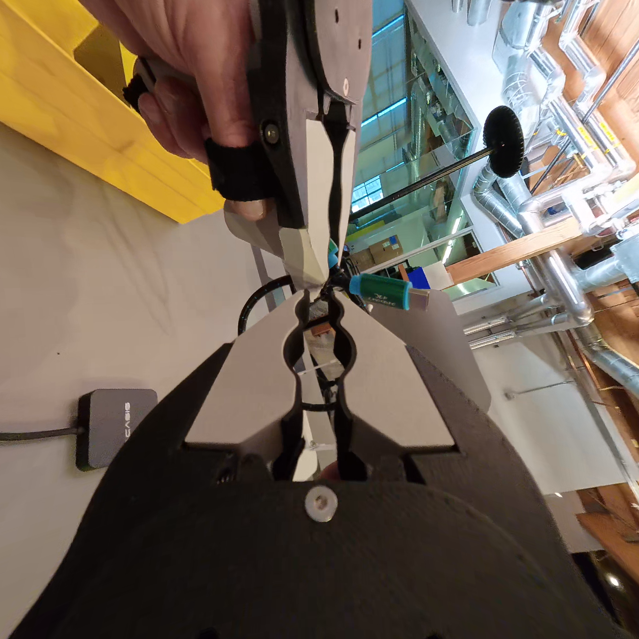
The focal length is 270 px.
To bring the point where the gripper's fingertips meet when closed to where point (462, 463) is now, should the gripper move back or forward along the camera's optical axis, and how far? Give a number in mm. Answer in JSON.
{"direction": "back", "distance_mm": 93}

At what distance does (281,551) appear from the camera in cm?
4.4

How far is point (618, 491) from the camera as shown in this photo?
4418 mm

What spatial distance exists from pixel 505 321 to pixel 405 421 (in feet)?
15.64

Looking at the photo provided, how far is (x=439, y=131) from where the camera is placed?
444.9cm

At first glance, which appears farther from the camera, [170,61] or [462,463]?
[170,61]

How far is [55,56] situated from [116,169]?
11.3 centimetres

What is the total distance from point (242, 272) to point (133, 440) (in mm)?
527

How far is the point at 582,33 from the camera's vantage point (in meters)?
2.54

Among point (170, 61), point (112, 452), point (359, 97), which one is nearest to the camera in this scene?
point (170, 61)

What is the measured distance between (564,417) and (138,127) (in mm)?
5277

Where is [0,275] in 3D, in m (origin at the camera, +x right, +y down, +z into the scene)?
(-0.239, -0.033, 0.201)

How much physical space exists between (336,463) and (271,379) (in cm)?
10.4

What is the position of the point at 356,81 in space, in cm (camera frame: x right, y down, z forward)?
(1.8, -11.3, 12.8)

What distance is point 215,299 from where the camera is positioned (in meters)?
0.44

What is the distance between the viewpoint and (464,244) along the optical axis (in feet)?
13.61

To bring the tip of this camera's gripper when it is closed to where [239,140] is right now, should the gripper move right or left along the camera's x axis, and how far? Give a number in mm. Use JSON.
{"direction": "left", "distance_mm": 32}

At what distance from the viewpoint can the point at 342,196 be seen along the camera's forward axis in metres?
0.15

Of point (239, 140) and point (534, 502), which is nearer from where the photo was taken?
point (534, 502)

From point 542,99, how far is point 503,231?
62.08 inches

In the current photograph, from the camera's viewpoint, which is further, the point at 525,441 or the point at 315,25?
the point at 525,441

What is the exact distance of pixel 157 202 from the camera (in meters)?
0.37

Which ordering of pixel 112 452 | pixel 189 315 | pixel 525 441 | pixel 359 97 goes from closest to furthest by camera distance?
pixel 359 97, pixel 112 452, pixel 189 315, pixel 525 441

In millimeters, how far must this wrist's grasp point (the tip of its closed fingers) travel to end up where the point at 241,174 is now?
70

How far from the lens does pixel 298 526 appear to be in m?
0.05

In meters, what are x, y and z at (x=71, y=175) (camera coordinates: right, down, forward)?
(-0.261, -0.151, 0.282)

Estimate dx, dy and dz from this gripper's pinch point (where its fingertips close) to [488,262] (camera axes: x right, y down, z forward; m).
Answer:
(1.625, -0.532, 2.427)
